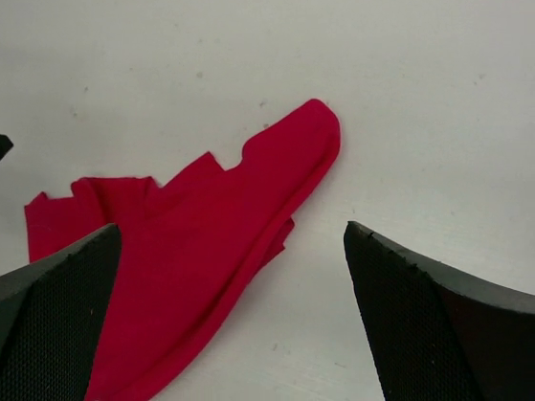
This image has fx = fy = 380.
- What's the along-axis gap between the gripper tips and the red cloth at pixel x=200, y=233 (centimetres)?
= 12.4
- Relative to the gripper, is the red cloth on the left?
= yes
